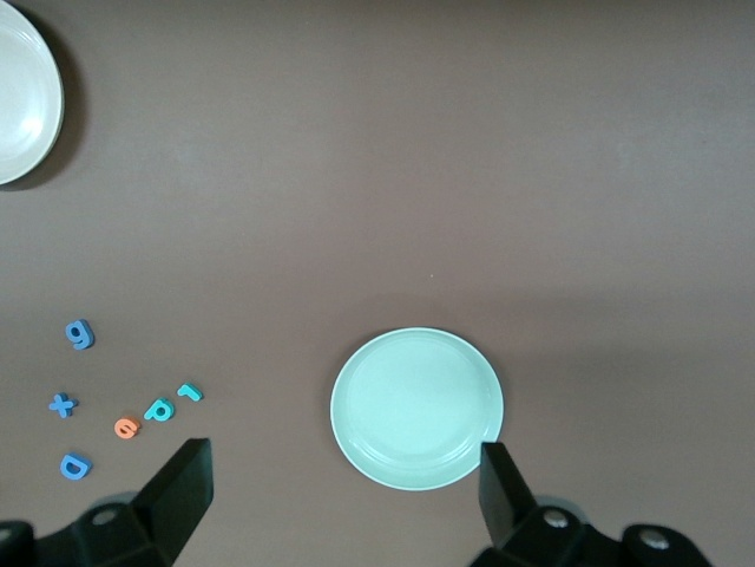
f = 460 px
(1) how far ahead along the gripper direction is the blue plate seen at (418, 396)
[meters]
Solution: Approximately 0.367 m.
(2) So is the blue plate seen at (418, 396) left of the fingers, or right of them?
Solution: Should be right.
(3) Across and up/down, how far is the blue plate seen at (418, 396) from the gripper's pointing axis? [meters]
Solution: It's 0.059 m right and 0.115 m down.
